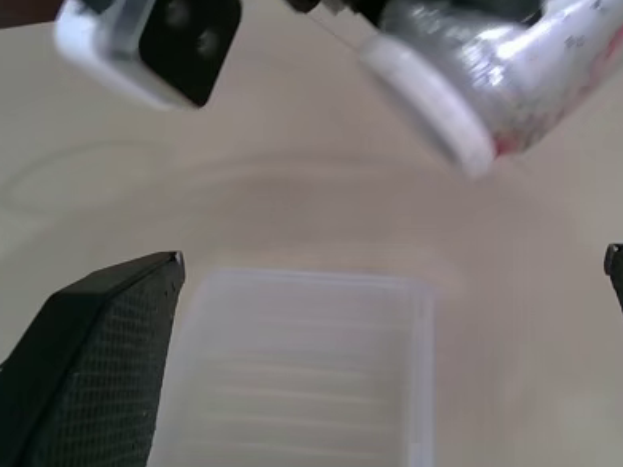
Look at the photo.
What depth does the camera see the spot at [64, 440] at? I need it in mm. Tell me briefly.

63 mm from the camera.

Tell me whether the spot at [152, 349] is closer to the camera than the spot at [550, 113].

yes

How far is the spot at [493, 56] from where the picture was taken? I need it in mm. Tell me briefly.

About 139 mm from the camera.

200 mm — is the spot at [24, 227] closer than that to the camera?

no

